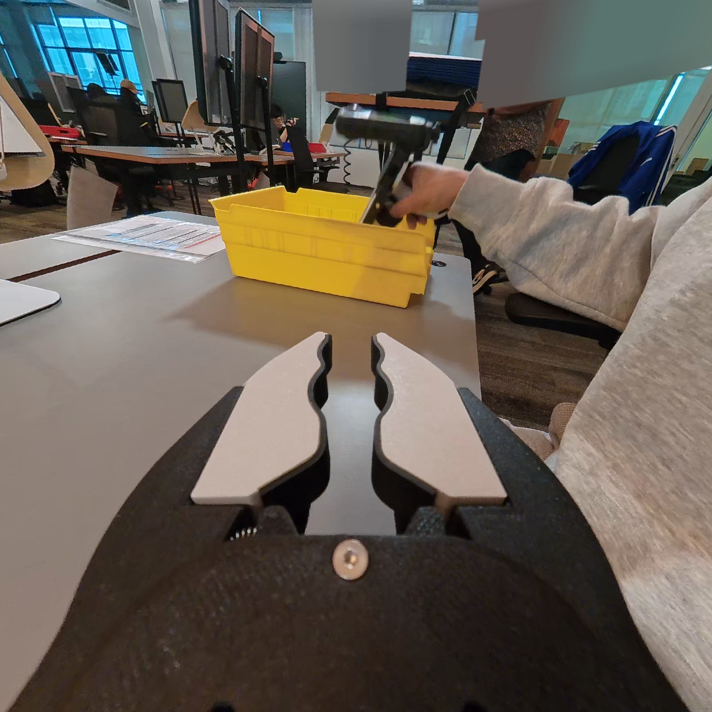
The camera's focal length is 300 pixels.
- depth of the grey table at (135, 366)
Roughly is fine. Reply in plain English.
- Estimated at 271 millimeters.
- Looking from the camera, how much further away is the plastic-covered paper sheet at (142, 235) than the point at (278, 341)? Roughly is fine. Reply in plain English.
- 257 millimeters, approximately.
- Depth-wise, the point at (214, 448) or the point at (90, 370): which comes first? Reply in plain English.
- The point at (214, 448) is closer.
- What's the z-distance of the point at (70, 399) from the camera? Roughly is fine. Reply in plain English.
- Its depth is about 234 millimeters.
- Where along the depth axis is the point at (480, 142), counting from the camera? Roughly is fine. Reply in plain English.
- About 1738 millimeters.
- Relative to the camera, is the point at (711, 698) farther off than the point at (133, 310)? True or false?
- False.
- Let me check the distance from the grey table at (135, 366) to the plastic-covered paper sheet at (142, 235). Roughly is fine. Reply in plain English.
- Around 447 millimeters.
